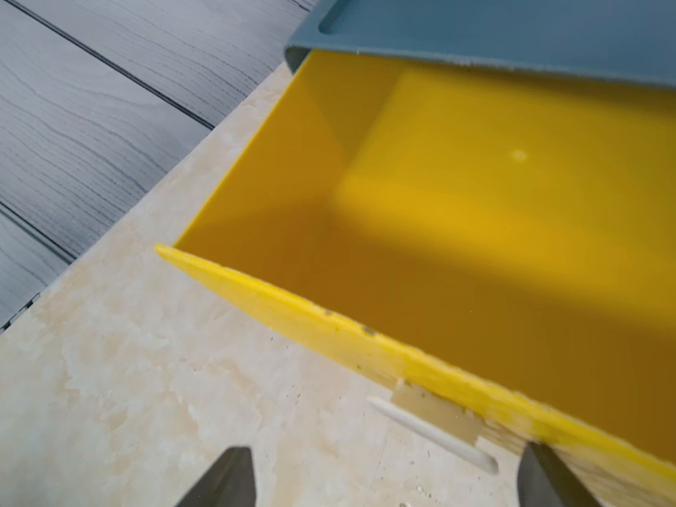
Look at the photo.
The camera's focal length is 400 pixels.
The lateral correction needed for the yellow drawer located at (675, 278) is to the right.
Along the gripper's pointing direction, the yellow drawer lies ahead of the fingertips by 7 centimeters.
